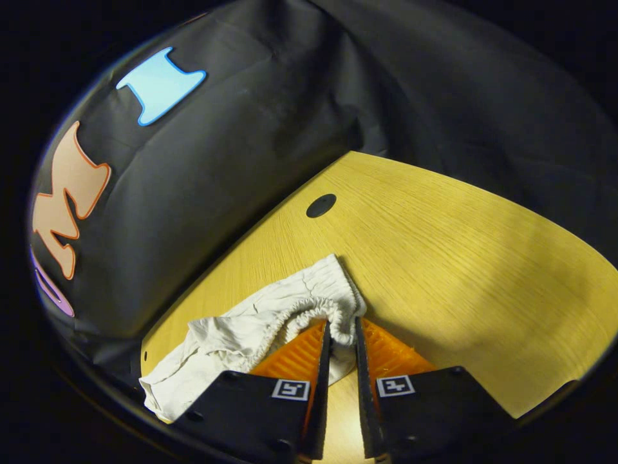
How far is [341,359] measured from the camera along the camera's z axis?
109mm

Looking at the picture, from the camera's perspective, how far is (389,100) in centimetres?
37.0

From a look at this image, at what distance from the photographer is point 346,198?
290 millimetres

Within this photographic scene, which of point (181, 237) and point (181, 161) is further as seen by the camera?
point (181, 237)

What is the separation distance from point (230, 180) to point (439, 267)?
0.37m

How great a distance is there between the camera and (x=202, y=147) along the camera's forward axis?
0.31 metres

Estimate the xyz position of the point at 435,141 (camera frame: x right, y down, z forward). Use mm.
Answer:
(299, -259, 392)

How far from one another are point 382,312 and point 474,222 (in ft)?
0.38

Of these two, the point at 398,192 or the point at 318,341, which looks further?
the point at 398,192

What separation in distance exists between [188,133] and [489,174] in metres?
0.65

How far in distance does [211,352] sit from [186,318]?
0.763 ft

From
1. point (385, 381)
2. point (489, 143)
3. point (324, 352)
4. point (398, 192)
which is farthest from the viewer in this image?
point (489, 143)

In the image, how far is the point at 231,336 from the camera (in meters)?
0.19

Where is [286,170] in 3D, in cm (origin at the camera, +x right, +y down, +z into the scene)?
(-4.7, -14.0, 40.0)

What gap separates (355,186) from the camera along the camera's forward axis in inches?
11.78

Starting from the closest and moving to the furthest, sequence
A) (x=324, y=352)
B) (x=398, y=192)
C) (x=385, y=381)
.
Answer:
(x=385, y=381) < (x=324, y=352) < (x=398, y=192)

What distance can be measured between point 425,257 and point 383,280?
0.132 ft

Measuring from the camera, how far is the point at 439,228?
15.7cm

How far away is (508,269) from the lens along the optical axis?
90 millimetres

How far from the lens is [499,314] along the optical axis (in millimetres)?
77

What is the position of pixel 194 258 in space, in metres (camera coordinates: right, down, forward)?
(-0.261, 0.065, 0.414)

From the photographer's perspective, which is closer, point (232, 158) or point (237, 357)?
point (237, 357)

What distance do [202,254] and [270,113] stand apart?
35.9 cm
